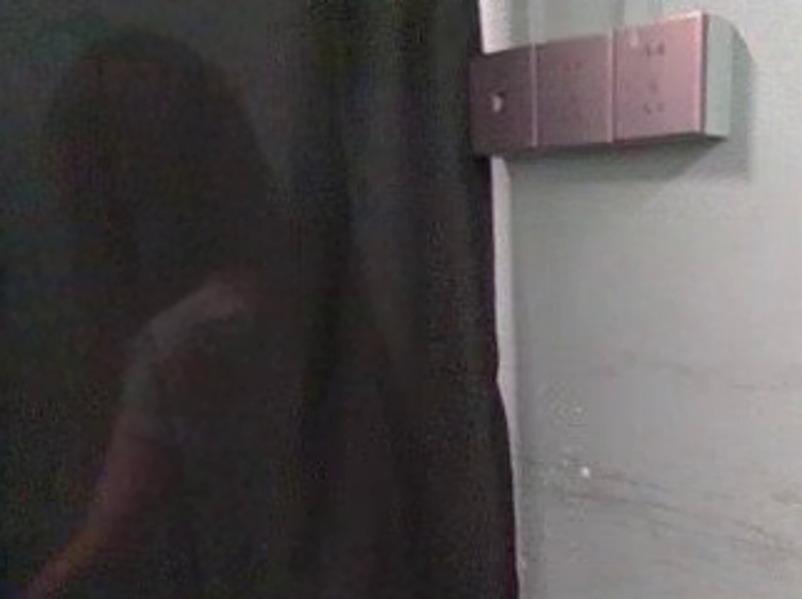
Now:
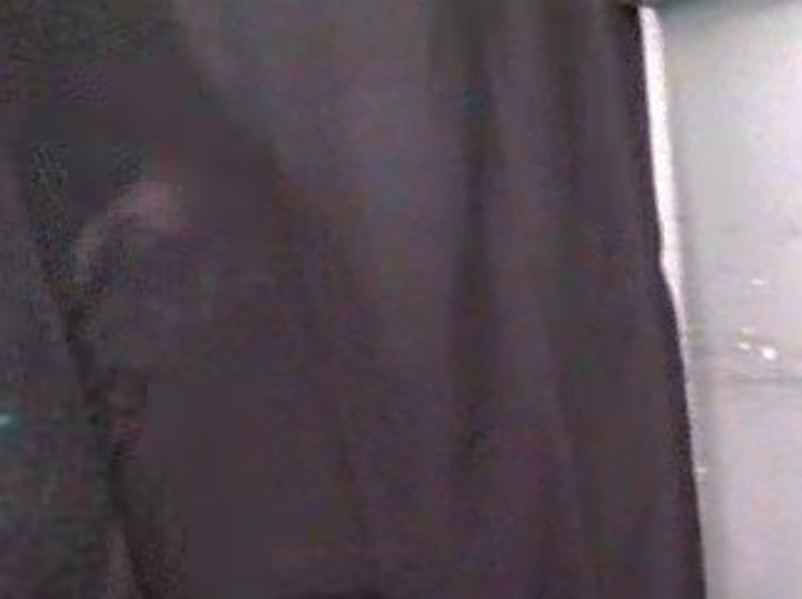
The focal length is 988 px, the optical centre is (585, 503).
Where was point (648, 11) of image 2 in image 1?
[498, 163]
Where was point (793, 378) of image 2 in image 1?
[604, 496]
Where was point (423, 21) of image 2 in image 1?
[291, 155]
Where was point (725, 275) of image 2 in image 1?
[552, 399]
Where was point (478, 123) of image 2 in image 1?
[336, 248]
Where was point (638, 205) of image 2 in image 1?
[478, 331]
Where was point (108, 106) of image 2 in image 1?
out of view
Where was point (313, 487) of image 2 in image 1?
[158, 569]
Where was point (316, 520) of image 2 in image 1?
[158, 598]
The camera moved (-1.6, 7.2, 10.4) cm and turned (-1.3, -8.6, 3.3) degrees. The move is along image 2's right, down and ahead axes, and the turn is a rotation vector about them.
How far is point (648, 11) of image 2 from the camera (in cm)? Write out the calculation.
In image 1: (498, 163)
Lens distortion: small
Without the rotation = (498, 163) rotated by (1.3, 8.6, -3.3) degrees = (626, 140)
Shift in y = 140 - 11 = 129 px
Pixels from centre = 140 - 503 = -363 px
Depth = (focal length × move down - pixels from centre × move ahead) / shift = (988 × 7.2 - (-363) × 10.4) / 129 = (7113.6 - (-3775.2)) / 129 = 10888.8 / 129 = 84.4 cm
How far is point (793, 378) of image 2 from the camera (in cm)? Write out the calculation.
In image 1: (604, 496)
Lens distortion: small
Without the rotation = (604, 496) rotated by (1.3, 8.6, -3.3) degrees = (753, 468)
Shift in y = 468 - 378 = 90 px
Pixels from centre = 468 - 503 = -35 px
Depth = (focal length × move down - pixels from centre × move ahead) / shift = (988 × 7.2 - (-35) × 10.4) / 90 = (7113.6 - (-364)) / 90 = 7477.6 / 90 = 83.1 cm
